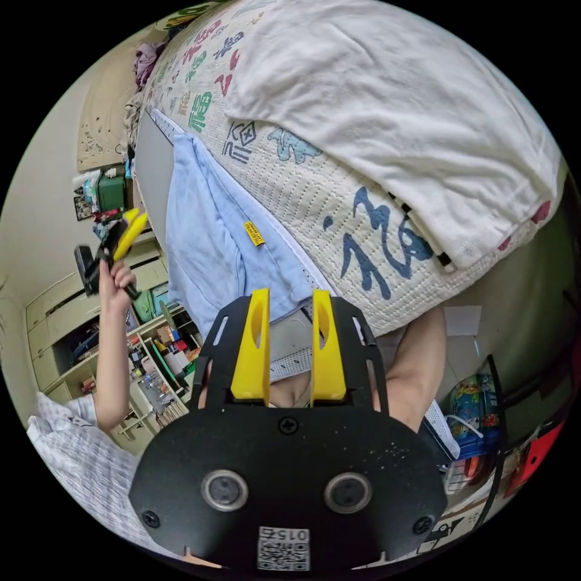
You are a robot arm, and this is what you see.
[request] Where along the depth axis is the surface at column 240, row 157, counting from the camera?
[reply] It's about 22.4 cm away.
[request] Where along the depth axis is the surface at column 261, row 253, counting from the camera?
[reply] It's about 26.6 cm away.
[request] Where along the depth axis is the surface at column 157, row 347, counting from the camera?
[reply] It's about 206.9 cm away.
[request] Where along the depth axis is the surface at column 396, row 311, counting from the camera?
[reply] It's about 19.3 cm away.
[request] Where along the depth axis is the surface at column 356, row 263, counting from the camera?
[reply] It's about 19.5 cm away.
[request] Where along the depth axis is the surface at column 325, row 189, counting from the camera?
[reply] It's about 17.5 cm away.
